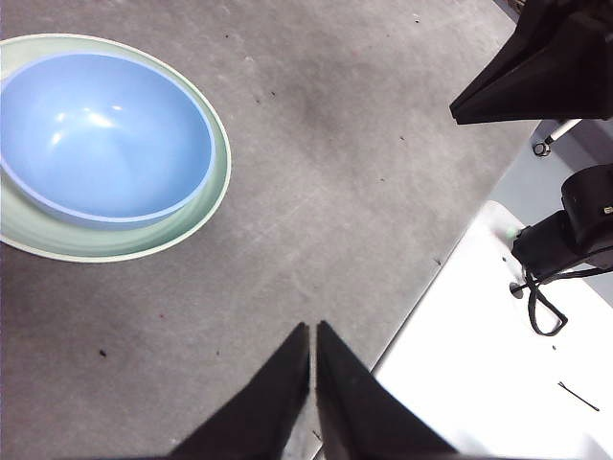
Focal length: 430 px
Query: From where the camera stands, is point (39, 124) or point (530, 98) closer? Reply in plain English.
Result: Point (530, 98) is closer to the camera.
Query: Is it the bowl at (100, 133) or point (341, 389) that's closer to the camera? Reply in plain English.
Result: The nearer one is point (341, 389).
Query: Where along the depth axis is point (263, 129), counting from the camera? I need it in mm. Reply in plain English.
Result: It's 429 mm away.
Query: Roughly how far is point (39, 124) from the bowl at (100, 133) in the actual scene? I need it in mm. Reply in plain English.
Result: Estimated: 42 mm.
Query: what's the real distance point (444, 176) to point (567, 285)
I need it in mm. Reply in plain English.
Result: approx 202 mm
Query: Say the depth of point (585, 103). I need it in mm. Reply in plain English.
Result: Around 226 mm.
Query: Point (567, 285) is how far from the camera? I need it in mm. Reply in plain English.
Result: Maybe 537 mm.
